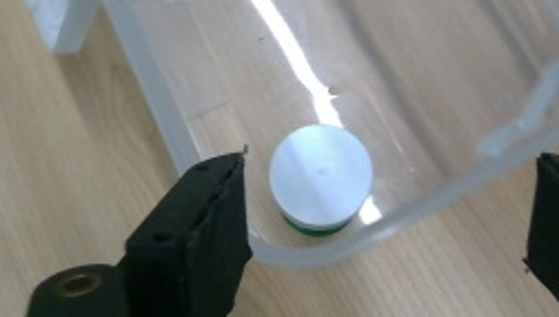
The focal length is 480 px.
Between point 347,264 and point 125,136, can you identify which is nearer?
point 347,264

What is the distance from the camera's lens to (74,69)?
0.868 ft

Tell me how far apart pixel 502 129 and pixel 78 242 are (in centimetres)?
21.8

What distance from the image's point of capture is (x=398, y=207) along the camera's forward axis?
0.235 metres

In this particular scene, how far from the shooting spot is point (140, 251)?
7.1cm

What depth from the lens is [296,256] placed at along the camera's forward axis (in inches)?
9.17

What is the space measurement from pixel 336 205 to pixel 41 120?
0.536 feet

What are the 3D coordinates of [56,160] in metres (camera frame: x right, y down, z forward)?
(-0.107, 0.001, 0.252)

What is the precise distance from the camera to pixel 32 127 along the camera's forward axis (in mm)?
258

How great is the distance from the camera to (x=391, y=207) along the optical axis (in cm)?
23.6

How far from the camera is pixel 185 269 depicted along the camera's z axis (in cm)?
7.2

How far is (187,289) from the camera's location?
0.238 feet

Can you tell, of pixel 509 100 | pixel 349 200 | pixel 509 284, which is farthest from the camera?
pixel 509 100

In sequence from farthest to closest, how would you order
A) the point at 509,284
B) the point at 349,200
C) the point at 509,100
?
the point at 509,100 > the point at 509,284 > the point at 349,200

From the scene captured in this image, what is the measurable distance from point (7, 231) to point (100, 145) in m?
0.057

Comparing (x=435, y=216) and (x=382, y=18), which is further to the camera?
(x=382, y=18)

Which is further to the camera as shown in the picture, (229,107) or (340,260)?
(229,107)

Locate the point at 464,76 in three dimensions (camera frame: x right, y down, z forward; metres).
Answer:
(0.101, -0.045, 0.251)

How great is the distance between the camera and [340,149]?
0.606ft

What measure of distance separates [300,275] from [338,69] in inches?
4.27

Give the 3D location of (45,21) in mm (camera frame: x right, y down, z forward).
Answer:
(-94, -56, 210)

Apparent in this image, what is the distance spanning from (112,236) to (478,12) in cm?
22.6

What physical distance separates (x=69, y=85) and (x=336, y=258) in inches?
6.35
